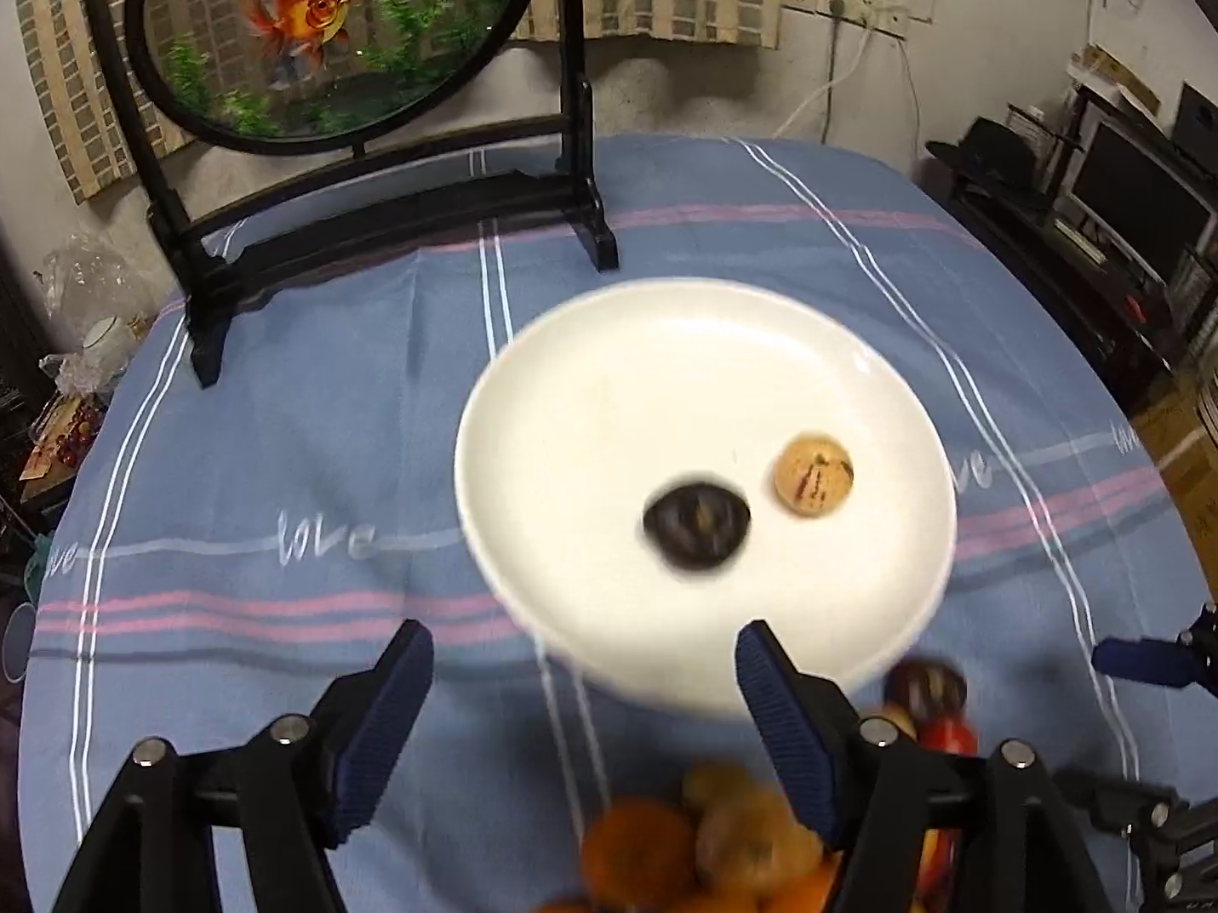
If you ran np.fliplr on the photo, which side would the black stand @ (220, 289) appear on, right or left?
A) right B) left
A)
If held right in front of the wrist camera, which would block less of the view, the dark purple fruit @ (698, 523) or the white plate @ (646, 385)?
A) the white plate B) the dark purple fruit
B)
